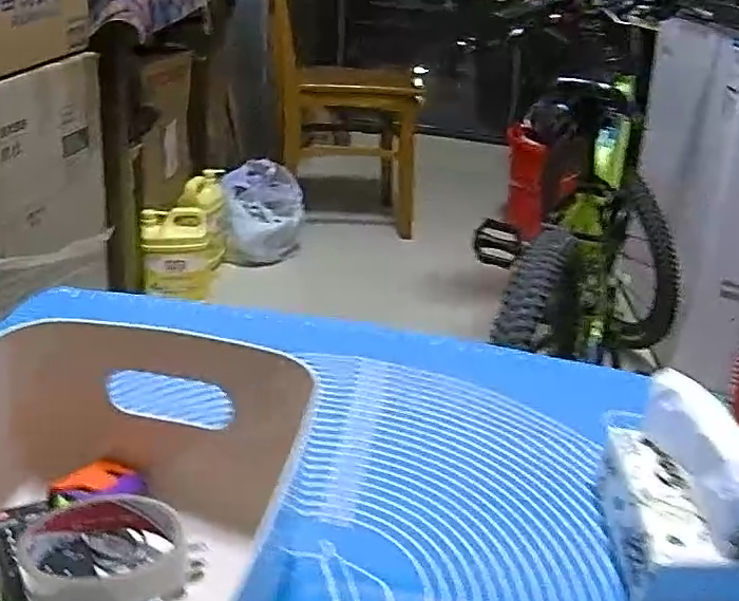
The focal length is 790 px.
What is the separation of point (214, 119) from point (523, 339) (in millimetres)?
1533

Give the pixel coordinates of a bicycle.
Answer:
[583, 222]

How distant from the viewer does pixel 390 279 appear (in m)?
2.040

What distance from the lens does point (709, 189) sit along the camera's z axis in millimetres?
1548

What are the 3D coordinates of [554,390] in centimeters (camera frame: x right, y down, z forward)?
(16.4, 7.2, 68.0)

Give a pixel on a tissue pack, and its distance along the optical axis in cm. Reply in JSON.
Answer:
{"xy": [682, 523], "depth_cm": 44.5}

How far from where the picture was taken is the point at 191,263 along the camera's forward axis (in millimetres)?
1717

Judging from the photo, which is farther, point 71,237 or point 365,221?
point 365,221

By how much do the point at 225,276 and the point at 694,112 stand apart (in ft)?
3.954

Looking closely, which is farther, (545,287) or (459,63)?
(459,63)

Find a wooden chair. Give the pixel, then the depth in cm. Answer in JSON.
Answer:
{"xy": [339, 96], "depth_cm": 215.3}

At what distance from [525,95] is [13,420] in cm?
316.1

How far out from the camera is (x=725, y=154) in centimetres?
147.5

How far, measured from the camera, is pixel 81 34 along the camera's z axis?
1263 mm

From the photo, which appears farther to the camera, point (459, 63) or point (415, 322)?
point (459, 63)

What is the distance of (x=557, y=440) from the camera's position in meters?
0.606

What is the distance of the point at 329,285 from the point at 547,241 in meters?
1.083

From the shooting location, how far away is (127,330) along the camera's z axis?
45.7 centimetres

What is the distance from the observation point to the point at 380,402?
628mm

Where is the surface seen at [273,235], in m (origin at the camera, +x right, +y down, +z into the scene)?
(-0.239, -0.169, 2.013)
